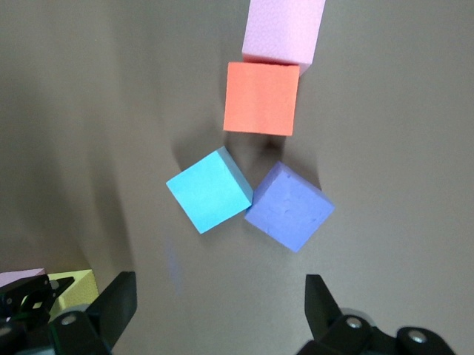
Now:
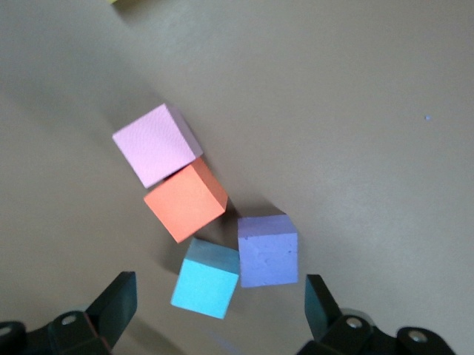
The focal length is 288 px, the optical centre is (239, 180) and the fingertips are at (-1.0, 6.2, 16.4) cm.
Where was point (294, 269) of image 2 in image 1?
[305, 238]
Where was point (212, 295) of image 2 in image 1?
[212, 204]
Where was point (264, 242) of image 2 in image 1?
[300, 193]
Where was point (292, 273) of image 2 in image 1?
[301, 240]
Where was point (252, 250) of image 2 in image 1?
[283, 191]
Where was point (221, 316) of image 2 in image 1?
[201, 231]
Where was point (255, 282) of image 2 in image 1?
[259, 223]
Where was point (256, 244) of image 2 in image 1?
[292, 188]
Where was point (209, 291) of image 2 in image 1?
[213, 197]
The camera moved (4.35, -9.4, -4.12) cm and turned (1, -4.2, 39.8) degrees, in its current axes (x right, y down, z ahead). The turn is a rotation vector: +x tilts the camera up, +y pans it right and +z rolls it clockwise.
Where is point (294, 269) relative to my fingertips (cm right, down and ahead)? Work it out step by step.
Same point in image 1: (305, 238)
Lens distortion: small
Corrected for the turn = (305, 238) rotated by (-1, 4.2, -39.8) degrees = (350, 180)
Disparity in y = 180 − 269 = -89 px
Pixels from centre = 180 − 180 = 0 px
Depth = (focal length × move down − pixels from centre × move ahead) / disparity = (288 × (-9.4) − 0 × (-4.12)) / (-89) = (-2707.2 − 0) / (-89) = -2707.2 / (-89) = 30.4 cm
Right of the camera = (x − centre x) × depth / focal length = (294 − 239) × 30.4 / 288 = 5.8 cm
Down from the camera = (y − centre y) × depth / focal length = (269 − 180) × 30.4 / 288 = 9.4 cm
Offset = (right, down, depth) − fingertips = (5.8, 9.4, 30.4) − (-1.0, 6.2, 16.4) = (6.8, 3.2, 14.0) cm
Between the fingers? no
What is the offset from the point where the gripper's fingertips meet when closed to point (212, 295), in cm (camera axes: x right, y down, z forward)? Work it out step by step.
Same point in image 1: (212, 204)
Lens distortion: small
Corrected for the turn = (212, 204) rotated by (-1, 4.2, -39.8) degrees = (255, 213)
Disparity in y = 213 − 295 = -82 px
Pixels from centre = 213 − 180 = 33 px
Depth = (focal length × move down − pixels from centre × move ahead) / disparity = (288 × (-9.4) − 33 × (-4.12)) / (-82) = (-2707.2 − (-135.96)) / (-82) = -2571.24 / (-82) = 31.4 cm
Right of the camera = (x − centre x) × depth / focal length = (212 − 239) × 31.4 / 288 = -2.9 cm
Down from the camera = (y − centre y) × depth / focal length = (295 − 180) × 31.4 / 288 = 12.5 cm
Offset = (right, down, depth) − fingertips = (-2.9, 12.5, 31.4) − (-1.0, 6.2, 16.4) = (-1.9, 6.3, 15.0) cm
Between the fingers? no
